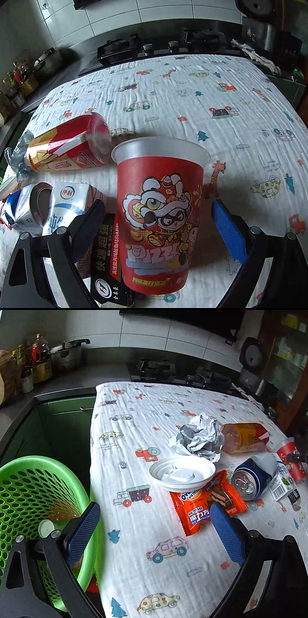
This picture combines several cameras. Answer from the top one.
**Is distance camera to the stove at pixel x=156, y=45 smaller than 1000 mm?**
Yes

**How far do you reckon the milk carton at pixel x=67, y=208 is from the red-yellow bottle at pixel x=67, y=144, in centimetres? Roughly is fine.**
~8 cm

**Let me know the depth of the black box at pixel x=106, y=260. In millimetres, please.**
~115 mm

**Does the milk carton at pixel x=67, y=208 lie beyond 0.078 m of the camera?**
Yes

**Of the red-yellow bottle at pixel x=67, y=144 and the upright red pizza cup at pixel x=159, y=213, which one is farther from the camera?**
The red-yellow bottle

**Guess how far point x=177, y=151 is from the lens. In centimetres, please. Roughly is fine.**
~10 cm

